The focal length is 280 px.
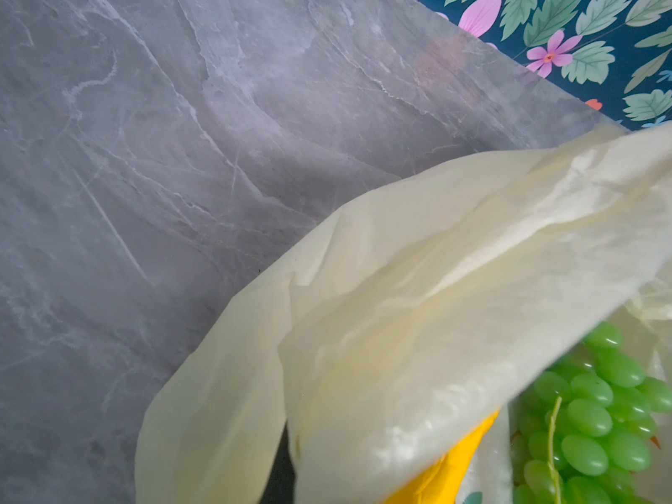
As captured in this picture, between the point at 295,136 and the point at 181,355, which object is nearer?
the point at 181,355

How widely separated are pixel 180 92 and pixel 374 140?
0.14 m

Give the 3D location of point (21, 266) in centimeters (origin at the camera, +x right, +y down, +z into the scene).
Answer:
(-14.0, 0.6, 11.3)

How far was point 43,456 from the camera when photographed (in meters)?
0.10

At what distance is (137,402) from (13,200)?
0.10 m

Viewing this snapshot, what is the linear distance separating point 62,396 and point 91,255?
0.06m

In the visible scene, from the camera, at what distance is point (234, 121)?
18.1 cm

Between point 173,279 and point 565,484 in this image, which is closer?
point 173,279

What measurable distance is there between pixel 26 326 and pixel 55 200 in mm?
57

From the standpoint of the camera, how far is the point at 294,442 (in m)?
0.07

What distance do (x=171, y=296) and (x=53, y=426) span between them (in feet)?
0.21

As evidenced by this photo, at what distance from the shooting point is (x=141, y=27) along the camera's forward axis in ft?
0.56

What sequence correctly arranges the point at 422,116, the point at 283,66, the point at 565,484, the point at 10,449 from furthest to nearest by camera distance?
the point at 422,116 > the point at 283,66 > the point at 565,484 > the point at 10,449

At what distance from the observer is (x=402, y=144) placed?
24.4 cm

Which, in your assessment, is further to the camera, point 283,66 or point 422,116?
point 422,116

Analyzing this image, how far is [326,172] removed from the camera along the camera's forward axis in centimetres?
20.1

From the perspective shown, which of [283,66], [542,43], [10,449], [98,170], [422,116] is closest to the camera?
[10,449]

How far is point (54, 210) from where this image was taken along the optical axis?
12.4 cm

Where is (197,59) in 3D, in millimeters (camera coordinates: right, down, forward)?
(-94, -121, 182)

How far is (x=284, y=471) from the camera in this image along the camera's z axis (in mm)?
65

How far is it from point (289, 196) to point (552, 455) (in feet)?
0.70

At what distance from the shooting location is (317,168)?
19.8 cm

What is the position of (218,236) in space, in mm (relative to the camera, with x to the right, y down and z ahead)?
(-67, -8, 154)
